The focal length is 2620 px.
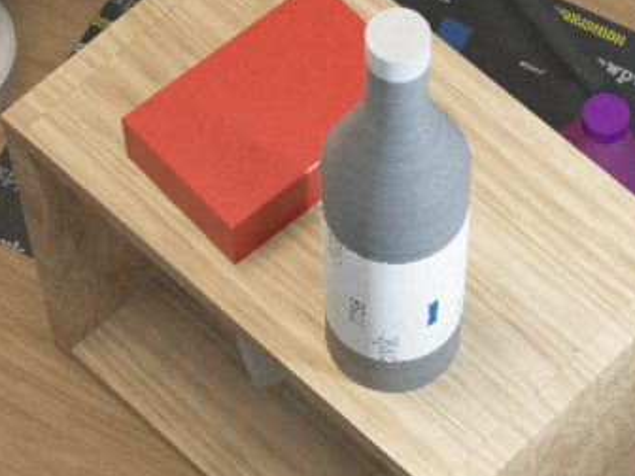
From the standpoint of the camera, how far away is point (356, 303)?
53.92 inches

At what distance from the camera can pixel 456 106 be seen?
1.54 metres

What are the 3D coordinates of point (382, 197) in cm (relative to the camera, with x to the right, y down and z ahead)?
(3.2, -2.0, 127.8)

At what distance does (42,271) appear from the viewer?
1.70 metres

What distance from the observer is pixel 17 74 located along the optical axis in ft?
6.25

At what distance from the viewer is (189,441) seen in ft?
5.74

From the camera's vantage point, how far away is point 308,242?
1.50 m

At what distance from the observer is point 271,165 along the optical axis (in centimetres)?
147.4

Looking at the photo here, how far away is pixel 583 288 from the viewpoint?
1.48m

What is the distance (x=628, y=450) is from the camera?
1.63m

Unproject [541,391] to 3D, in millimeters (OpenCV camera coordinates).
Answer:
(124, 85, 1450)

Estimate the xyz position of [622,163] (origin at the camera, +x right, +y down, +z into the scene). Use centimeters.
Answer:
(19.6, -4.8, 167.8)
